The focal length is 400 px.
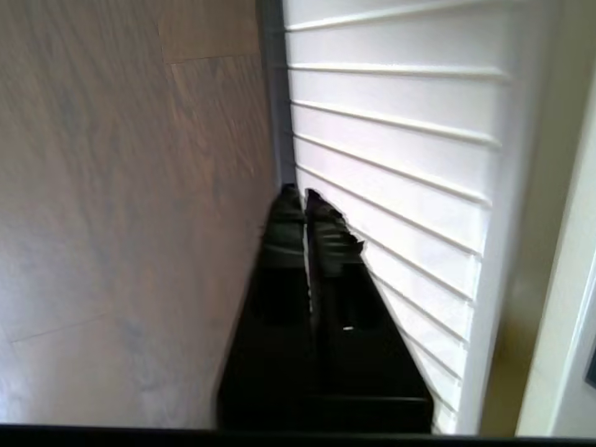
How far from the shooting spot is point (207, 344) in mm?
627

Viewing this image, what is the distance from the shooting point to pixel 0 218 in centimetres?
42.7

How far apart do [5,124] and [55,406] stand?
403 millimetres

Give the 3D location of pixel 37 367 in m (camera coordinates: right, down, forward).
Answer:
(-0.358, 0.198, 0.507)

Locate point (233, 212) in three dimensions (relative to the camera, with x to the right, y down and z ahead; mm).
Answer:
(-95, -16, 561)

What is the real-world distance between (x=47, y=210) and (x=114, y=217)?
0.253 feet

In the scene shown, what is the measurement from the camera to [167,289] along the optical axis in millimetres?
561

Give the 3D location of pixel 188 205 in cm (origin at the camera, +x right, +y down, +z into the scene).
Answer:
(-15.0, -2.5, 52.7)

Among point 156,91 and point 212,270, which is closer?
point 156,91

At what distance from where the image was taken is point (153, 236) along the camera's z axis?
1.707 ft

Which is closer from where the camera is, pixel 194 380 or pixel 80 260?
pixel 80 260

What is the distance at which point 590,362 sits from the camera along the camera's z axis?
0.22m

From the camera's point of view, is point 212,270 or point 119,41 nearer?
point 119,41

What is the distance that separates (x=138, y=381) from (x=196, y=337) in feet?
0.37

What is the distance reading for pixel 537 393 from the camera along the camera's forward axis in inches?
9.26

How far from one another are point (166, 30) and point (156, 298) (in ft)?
1.17

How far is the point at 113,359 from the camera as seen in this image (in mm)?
562

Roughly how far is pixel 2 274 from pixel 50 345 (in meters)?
0.12

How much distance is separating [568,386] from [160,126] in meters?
0.45

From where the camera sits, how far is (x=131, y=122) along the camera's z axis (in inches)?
17.95

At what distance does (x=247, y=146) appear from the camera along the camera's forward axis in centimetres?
53.4
